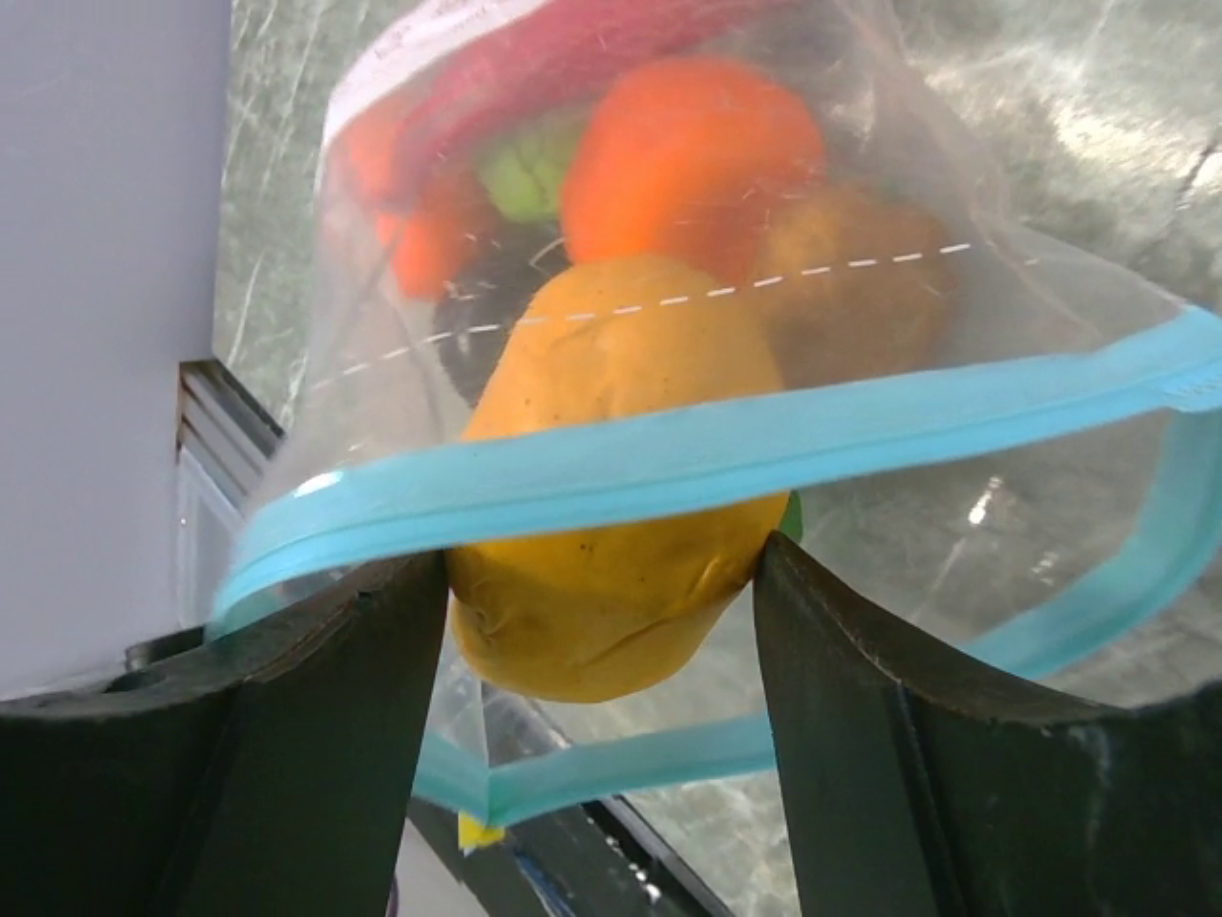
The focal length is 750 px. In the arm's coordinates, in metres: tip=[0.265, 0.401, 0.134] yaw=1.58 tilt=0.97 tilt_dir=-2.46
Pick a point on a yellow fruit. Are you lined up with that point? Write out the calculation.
Yellow fruit: pixel (587, 616)
Spot straight below the gripper: (598, 547)
Error right in the picture ≈ 0.014 m
Error up in the picture ≈ -0.005 m
Picture right, in the arm's axes = (cos(yaw), sin(yaw)) = (cos(1.58), sin(1.58)) = (-0.009, 1.000)
Picture up, in the arm's axes = (-sin(yaw), cos(yaw)) = (-1.000, -0.009)
Move = error right * picture right + error up * picture up = 0.014 * (-0.009, 1.000) + (-0.005) * (-1.000, -0.009) = (0.005, 0.014) m
Goal = tip + move = (0.265, 0.401) + (0.005, 0.014) = (0.270, 0.415) m
Distance to move = sqrt(0.005^2 + 0.014^2) = 0.015 m
Lined up (within 0.02 m)? 0.015 < 0.02, so yes
